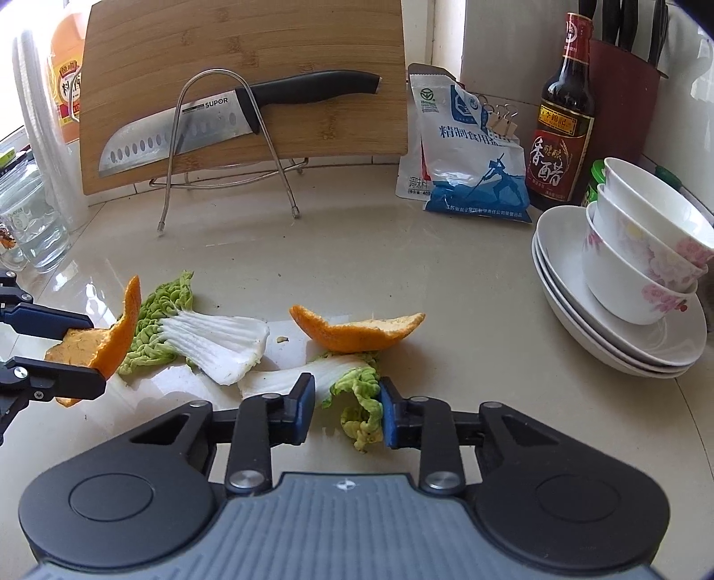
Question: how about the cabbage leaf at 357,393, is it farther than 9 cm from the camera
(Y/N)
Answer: Y

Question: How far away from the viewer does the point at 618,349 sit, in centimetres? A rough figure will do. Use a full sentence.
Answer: The z-distance from the camera to the point at 618,349 is 15 cm.

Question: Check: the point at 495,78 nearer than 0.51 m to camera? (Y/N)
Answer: Y

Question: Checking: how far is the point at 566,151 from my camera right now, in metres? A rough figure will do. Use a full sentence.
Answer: Looking through the camera, the point at 566,151 is about 0.27 m away.

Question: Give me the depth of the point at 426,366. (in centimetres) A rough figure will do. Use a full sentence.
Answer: The point at 426,366 sits 20 cm from the camera.

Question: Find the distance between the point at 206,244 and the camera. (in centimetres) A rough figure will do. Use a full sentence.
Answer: Seen from the camera, the point at 206,244 lies at a depth of 29 cm.

